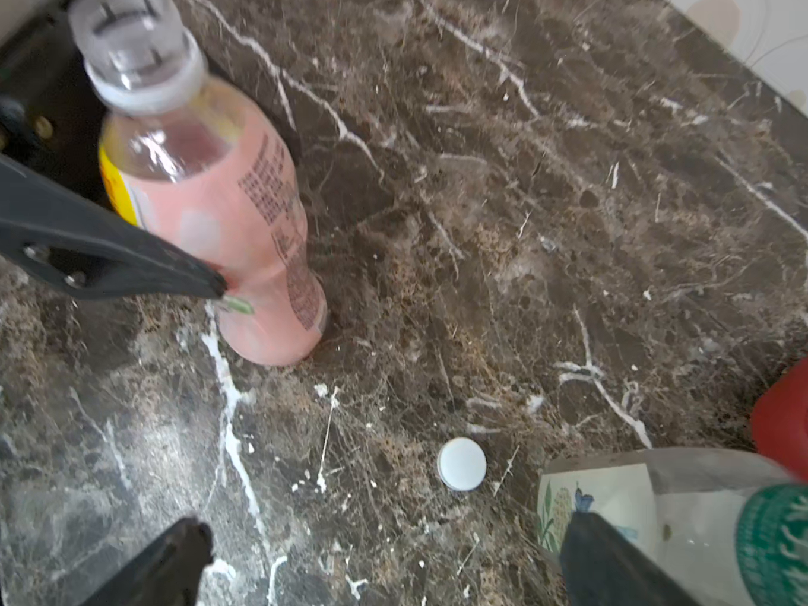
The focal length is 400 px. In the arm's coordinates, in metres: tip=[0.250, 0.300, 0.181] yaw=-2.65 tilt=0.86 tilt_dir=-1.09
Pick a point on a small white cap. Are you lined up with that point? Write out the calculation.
Small white cap: at (459, 457)
Where the gripper would land if lowered vertically: (387, 506)
Offset right in the picture ≈ 0.046 m
Offset up in the picture ≈ 0.027 m
Picture right, in the arm's axes = (cos(yaw), sin(yaw)) = (cos(-2.65), sin(-2.65)) = (-0.882, -0.472)
Picture up, in the arm's axes = (-sin(yaw), cos(yaw)) = (0.472, -0.882)
Move = offset right × picture right + offset up × picture up = 0.046 × (-0.882, -0.472) + 0.027 × (0.472, -0.882) = (-0.028, -0.046) m
Target = tip + move = (0.250, 0.300) + (-0.028, -0.046) = (0.222, 0.254) m
Length of the move = √((-0.028)² + (-0.046)²) = 0.054 m
Lined up (within 0.02 m)? 0.054 ≥ 0.02, so no
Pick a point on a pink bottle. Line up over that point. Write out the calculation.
Pink bottle: at (197, 170)
Where the gripper would land if lowered vertically: (387, 506)
Offset right in the picture ≈ -0.066 m
Offset up in the picture ≈ 0.102 m
Picture right, in the arm's axes = (cos(yaw), sin(yaw)) = (cos(-2.65), sin(-2.65)) = (-0.882, -0.472)
Picture up, in the arm's axes = (-sin(yaw), cos(yaw)) = (0.472, -0.882)
Move = offset right × picture right + offset up × picture up = -0.066 × (-0.882, -0.472) + 0.102 × (0.472, -0.882) = (0.106, -0.059) m
Target = tip + move = (0.250, 0.300) + (0.106, -0.059) = (0.356, 0.241) m
Length of the move = √(0.106² + (-0.059)²) = 0.121 m
Already lined up (within 0.02 m)? 0.121 ≥ 0.02, so no
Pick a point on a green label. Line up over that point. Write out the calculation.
Green label: at (788, 519)
Where the gripper would land if lowered vertically: (387, 506)
Offset right in the picture ≈ 0.103 m
Offset up in the picture ≈ 0.004 m
Picture right, in the arm's axes = (cos(yaw), sin(yaw)) = (cos(-2.65), sin(-2.65)) = (-0.882, -0.472)
Picture up, in the arm's axes = (-sin(yaw), cos(yaw)) = (0.472, -0.882)
Move = offset right × picture right + offset up × picture up = 0.103 × (-0.882, -0.472) + 0.004 × (0.472, -0.882) = (-0.089, -0.052) m
Target = tip + move = (0.250, 0.300) + (-0.089, -0.052) = (0.161, 0.248) m
Length of the move = √((-0.089)² + (-0.052)²) = 0.103 m
Already lined up (within 0.02 m)? 0.103 ≥ 0.02, so no
